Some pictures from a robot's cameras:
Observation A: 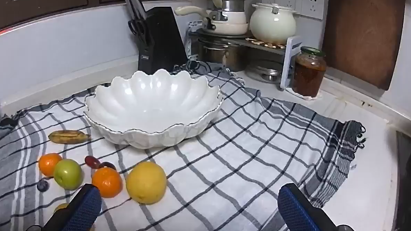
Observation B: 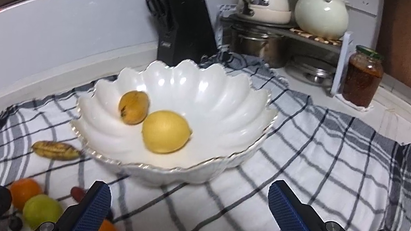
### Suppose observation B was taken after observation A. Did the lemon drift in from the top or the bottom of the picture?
the bottom

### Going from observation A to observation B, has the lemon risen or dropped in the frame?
risen

